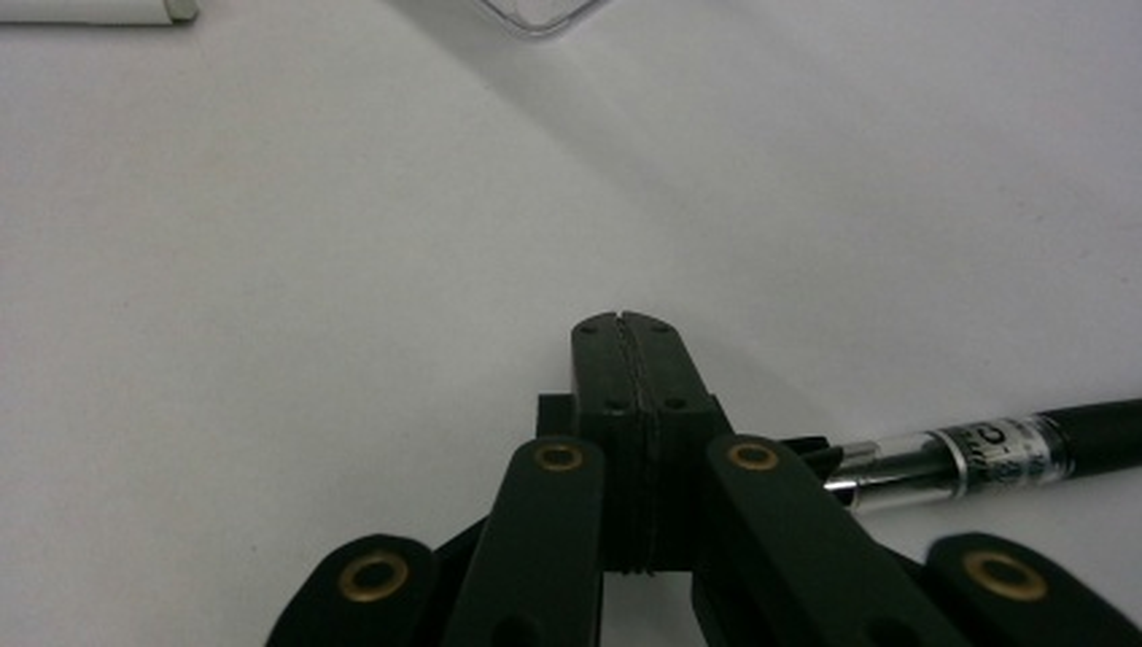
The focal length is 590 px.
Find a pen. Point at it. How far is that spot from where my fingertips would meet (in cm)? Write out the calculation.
Where the fingertips would meet: pixel (616, 357), depth ≈ 11.2 cm
Pen: pixel (1000, 454), depth ≈ 9.8 cm
Ahead = object depth − fingertip depth = 9.8 − 11.2 = -1.4 cm
Right of the fingertips ≈ 6.4 cm
Down from the fingertips ≈ 1.6 cm
Straight-line distance = √(ahead² + right² + down²) = √((-1.4)² + 6.4² + 1.6²) = 6.7 cm
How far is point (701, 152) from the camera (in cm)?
13.4
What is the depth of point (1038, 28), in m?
0.145
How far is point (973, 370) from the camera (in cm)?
11.2
